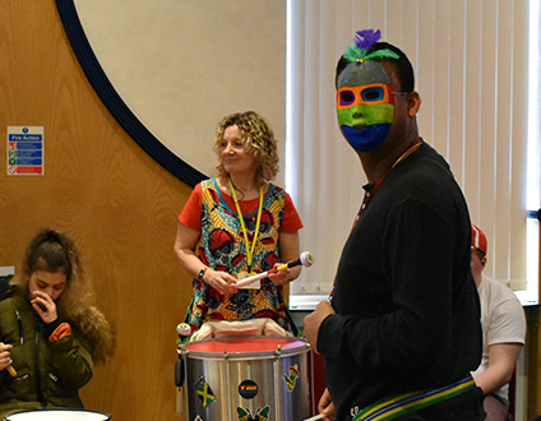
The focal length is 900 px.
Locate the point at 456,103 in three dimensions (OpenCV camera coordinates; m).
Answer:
(0.99, -0.57, 4.85)

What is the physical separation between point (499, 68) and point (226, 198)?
1854 millimetres

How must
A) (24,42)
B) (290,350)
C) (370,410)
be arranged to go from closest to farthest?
(370,410), (290,350), (24,42)

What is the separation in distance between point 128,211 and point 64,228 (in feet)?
1.07

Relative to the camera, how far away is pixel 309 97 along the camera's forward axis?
15.3 ft

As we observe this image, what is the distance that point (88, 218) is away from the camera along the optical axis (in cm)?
445

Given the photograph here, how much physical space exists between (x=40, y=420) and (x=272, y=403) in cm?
87

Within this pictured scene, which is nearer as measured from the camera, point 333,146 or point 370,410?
point 370,410

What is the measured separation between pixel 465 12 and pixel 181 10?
1.51 m

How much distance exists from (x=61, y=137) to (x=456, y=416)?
10.0 feet

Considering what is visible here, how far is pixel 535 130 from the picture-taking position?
495cm

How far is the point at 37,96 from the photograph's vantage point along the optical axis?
4.40m

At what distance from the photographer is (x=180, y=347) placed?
349 centimetres

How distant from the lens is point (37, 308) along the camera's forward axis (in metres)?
3.85

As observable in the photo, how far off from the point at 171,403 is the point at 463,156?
201 cm

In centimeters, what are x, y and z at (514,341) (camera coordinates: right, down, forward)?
(100, 54, 374)

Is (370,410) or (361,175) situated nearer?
(370,410)

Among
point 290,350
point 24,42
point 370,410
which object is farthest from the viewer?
point 24,42

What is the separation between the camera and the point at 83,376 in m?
3.83

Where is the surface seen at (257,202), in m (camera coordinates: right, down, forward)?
(-0.06, -0.04, 3.95)

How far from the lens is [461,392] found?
72.3 inches

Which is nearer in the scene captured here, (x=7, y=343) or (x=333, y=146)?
(x=7, y=343)

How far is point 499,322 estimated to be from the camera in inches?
148
